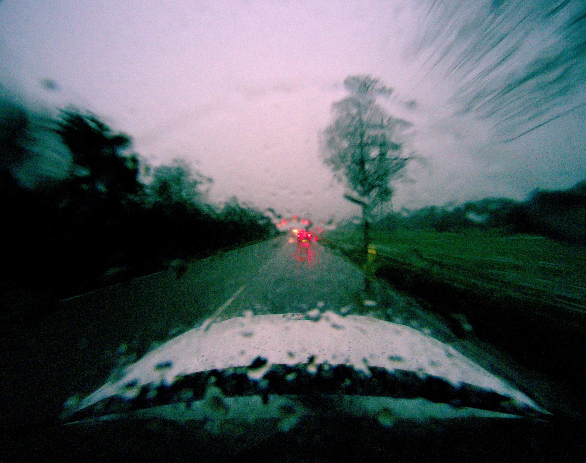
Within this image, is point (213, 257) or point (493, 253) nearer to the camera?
point (213, 257)

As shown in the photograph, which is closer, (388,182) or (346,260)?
(346,260)

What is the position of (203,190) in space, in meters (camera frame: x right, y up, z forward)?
(-12.65, 5.23, 29.48)

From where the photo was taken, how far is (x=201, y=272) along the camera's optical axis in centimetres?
807

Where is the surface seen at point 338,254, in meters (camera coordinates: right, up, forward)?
(2.78, -1.64, 14.70)

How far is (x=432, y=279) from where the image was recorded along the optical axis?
24.3 ft

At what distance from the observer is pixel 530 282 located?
11.7 meters

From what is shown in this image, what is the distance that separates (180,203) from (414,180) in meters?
21.2

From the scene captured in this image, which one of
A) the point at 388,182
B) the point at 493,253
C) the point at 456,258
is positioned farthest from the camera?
the point at 493,253

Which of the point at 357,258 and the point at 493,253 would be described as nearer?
the point at 357,258

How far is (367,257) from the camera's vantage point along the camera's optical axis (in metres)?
9.86

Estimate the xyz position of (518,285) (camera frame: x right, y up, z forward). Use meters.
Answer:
(10.53, -2.59, 10.41)

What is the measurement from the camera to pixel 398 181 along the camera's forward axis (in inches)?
716

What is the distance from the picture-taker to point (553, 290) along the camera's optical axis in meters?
10.1

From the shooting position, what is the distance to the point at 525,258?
66.2 ft

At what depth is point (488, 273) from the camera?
46.8 feet

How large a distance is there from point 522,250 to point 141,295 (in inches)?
1498

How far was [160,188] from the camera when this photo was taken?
787 inches

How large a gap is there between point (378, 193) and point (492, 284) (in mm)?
9682

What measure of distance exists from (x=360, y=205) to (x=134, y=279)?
48.5 feet

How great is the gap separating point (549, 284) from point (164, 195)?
26925 mm

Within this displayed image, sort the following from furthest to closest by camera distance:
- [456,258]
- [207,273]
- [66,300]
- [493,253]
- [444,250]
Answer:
[444,250] > [493,253] > [456,258] > [207,273] > [66,300]

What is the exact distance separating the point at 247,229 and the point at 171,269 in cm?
3380
